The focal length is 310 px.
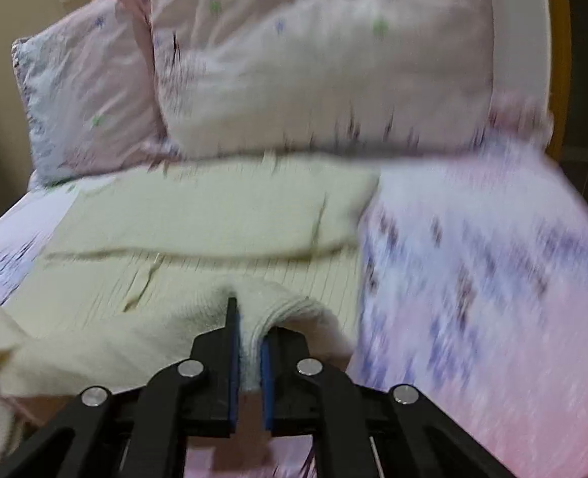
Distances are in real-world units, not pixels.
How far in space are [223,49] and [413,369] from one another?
17.85 inches

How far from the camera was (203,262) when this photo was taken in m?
0.306

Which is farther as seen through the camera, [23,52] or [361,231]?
[23,52]

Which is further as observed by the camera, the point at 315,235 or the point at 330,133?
the point at 330,133

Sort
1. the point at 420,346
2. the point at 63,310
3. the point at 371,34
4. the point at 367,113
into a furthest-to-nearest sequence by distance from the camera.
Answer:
the point at 367,113 > the point at 371,34 > the point at 63,310 > the point at 420,346

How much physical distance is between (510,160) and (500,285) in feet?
0.880

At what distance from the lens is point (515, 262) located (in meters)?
0.255

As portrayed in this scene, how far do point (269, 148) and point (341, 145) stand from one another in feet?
0.366

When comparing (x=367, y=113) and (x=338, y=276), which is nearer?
(x=338, y=276)

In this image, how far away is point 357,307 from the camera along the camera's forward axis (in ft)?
0.815

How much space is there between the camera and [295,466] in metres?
0.153

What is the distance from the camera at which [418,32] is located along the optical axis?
0.309 meters

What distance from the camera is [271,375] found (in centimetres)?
7.7

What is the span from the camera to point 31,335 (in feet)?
0.780

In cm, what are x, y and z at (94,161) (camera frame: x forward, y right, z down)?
(53.1, -40.3, -16.1)

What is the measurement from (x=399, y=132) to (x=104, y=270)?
1.430 feet

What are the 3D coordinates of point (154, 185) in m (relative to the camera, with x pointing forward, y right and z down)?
(0.459, -0.222, -0.086)

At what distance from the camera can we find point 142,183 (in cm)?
47.3

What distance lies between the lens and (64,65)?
1.398ft

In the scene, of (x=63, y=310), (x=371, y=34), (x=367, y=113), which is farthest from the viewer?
(x=367, y=113)

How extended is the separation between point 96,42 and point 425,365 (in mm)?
678

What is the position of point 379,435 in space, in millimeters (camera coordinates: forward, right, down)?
(66, 24, 50)

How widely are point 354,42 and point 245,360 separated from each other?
0.383 meters
